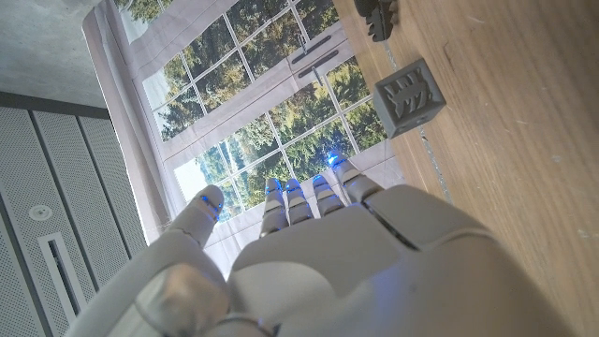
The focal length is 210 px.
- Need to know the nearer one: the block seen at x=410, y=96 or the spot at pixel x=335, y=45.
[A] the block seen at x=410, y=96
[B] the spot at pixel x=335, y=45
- A
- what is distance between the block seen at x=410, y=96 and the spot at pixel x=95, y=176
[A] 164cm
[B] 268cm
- A
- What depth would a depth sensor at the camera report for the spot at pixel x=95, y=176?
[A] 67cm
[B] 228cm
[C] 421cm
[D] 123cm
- D
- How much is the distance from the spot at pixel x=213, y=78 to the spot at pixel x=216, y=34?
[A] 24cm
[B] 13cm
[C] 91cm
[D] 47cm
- B
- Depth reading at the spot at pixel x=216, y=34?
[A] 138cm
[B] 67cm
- B
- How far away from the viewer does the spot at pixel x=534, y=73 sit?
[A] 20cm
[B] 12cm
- B
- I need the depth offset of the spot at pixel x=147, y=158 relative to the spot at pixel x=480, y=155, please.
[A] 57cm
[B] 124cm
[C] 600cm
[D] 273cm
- A
